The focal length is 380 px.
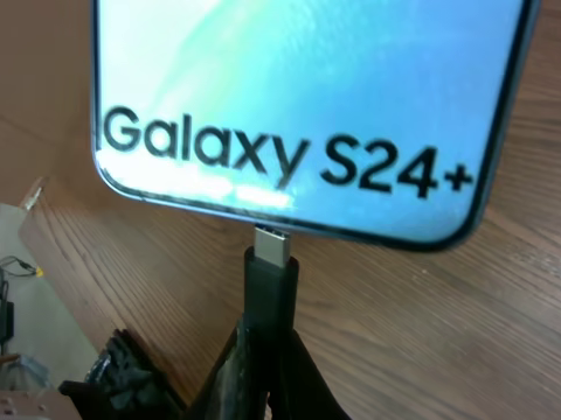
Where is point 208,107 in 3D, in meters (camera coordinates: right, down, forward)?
(-0.012, -0.018, 0.065)

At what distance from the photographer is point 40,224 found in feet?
2.360

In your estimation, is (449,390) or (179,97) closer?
(179,97)

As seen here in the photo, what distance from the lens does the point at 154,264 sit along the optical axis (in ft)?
1.791

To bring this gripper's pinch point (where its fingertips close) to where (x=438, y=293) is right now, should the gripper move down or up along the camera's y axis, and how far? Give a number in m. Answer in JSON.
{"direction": "down", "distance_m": 0.044}

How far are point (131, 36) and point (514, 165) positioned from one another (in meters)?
0.385

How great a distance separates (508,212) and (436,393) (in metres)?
0.177

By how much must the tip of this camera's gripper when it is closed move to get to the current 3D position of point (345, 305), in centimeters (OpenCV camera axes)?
(6.9, 6.5, 30.3)

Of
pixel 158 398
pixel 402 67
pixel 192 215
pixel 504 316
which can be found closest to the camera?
pixel 402 67

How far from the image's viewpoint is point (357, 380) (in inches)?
14.64

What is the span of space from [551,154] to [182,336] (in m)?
0.453

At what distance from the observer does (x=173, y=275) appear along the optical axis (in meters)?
0.522

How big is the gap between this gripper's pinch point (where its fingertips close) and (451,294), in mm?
308

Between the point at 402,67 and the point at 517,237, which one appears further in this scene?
the point at 517,237

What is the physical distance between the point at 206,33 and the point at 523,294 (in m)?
0.361

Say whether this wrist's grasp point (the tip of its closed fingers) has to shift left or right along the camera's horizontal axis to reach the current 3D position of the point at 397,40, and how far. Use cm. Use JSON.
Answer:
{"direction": "right", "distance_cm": 1.9}

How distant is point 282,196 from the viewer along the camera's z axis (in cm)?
6.6

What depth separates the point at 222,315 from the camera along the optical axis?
467 millimetres

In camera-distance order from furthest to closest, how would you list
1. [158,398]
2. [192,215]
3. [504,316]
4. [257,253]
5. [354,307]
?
[192,215]
[158,398]
[354,307]
[504,316]
[257,253]

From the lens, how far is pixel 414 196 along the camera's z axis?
2.40 inches

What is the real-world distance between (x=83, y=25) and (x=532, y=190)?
74.2 cm

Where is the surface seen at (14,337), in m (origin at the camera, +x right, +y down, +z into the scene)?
(-1.487, 0.716, 2.086)

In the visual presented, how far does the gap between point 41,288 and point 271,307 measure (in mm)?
2437

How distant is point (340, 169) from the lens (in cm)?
6.3

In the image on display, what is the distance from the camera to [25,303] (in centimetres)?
212.2

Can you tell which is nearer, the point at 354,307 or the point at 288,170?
the point at 288,170

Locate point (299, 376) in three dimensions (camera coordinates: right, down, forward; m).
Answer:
(0.003, 0.030, 0.068)
